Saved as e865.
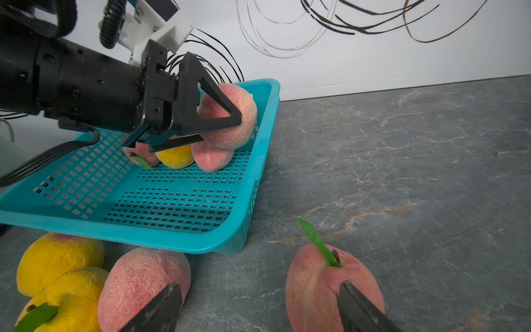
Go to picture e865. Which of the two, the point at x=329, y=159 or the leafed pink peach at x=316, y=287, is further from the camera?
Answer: The point at x=329, y=159
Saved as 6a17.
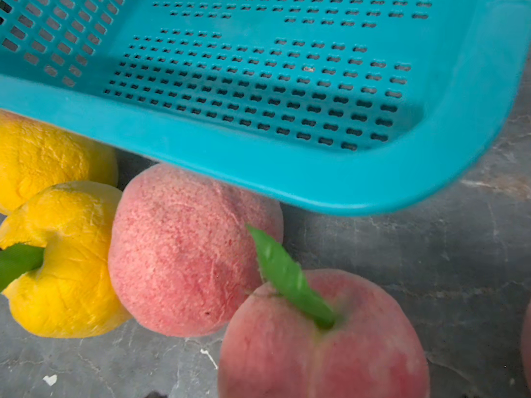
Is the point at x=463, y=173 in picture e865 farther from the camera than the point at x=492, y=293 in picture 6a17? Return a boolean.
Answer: True
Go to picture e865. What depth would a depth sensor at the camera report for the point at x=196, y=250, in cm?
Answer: About 13.0 centimeters
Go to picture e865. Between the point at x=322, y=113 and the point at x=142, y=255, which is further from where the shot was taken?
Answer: The point at x=322, y=113
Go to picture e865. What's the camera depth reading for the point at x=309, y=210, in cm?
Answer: About 24.8 centimeters
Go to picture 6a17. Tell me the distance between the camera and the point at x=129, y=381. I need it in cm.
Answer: About 20.3 centimeters
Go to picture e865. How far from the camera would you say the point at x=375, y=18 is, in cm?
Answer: About 35.8 centimeters
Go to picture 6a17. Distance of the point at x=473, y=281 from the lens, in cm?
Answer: About 13.8 centimeters
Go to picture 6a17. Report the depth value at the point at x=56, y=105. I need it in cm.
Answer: About 12.5 centimeters
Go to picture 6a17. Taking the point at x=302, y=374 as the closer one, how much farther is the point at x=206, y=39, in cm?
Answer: About 17.9 centimeters
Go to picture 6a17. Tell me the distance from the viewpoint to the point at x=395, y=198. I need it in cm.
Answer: About 6.2 centimeters
